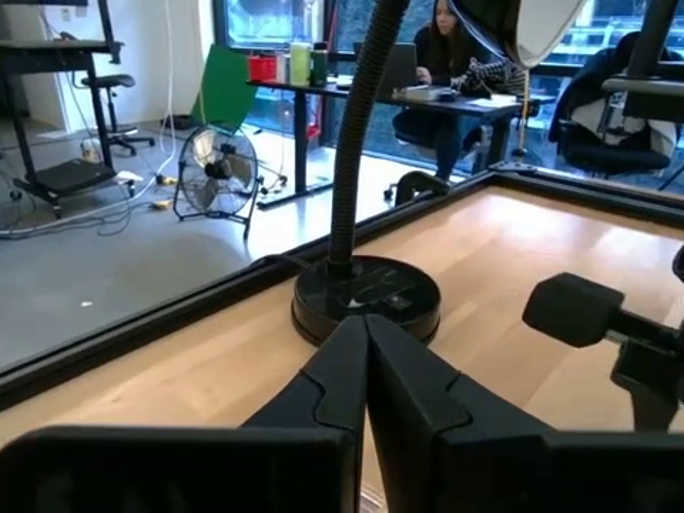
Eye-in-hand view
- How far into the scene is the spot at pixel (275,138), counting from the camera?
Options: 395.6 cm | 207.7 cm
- 395.6 cm
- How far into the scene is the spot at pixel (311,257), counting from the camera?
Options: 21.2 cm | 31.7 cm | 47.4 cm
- 47.4 cm
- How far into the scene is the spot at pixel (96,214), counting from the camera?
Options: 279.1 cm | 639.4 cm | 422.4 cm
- 279.1 cm
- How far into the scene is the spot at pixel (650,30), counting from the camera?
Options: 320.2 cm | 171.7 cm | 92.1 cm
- 92.1 cm
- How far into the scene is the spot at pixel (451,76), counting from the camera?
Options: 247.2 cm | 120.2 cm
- 247.2 cm
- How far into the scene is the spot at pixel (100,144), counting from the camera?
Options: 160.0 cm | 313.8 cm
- 313.8 cm
